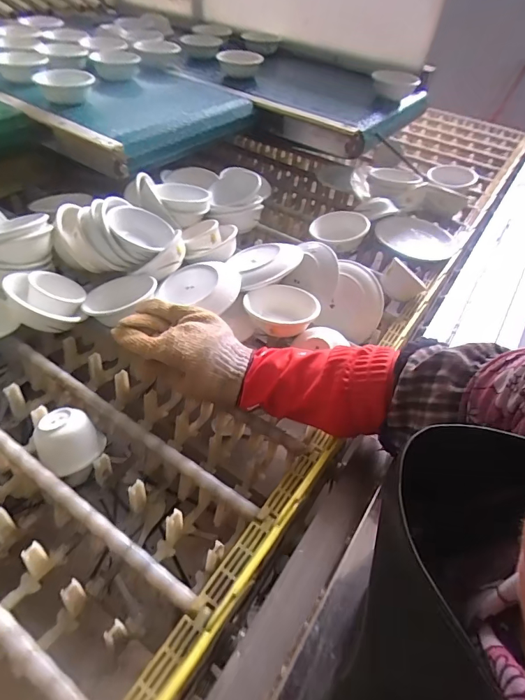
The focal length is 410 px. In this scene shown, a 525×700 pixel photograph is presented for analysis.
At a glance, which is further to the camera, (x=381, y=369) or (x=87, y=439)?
(x=87, y=439)

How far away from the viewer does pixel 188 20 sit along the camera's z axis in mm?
1236

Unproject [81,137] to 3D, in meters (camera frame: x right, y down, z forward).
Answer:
(-0.319, -0.373, 0.729)

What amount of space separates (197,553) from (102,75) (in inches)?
41.61

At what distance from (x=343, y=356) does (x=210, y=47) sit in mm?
1009

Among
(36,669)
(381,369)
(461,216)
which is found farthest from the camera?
(461,216)

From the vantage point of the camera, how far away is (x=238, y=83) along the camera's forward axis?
973 mm

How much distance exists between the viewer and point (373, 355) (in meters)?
0.45

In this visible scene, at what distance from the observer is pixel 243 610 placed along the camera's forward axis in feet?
1.20

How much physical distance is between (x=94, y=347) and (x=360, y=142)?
667 mm

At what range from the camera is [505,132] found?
4.541ft

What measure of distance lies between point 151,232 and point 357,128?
0.49 meters

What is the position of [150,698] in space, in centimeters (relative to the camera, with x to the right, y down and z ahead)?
(-8.5, 26.4, 31.3)

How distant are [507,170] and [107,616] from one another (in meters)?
1.33

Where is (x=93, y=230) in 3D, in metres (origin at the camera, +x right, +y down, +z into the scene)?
(-0.255, -0.181, 0.625)

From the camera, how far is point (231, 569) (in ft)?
1.27

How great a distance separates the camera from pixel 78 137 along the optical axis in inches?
28.89

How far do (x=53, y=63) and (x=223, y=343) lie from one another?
2.722 ft

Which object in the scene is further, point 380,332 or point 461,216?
point 461,216

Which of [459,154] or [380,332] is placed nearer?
[380,332]

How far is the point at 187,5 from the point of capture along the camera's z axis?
1.27 metres

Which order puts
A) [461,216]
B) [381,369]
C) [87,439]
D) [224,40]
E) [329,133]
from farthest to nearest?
[224,40] → [461,216] → [329,133] → [87,439] → [381,369]

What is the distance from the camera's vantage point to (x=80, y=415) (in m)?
0.49
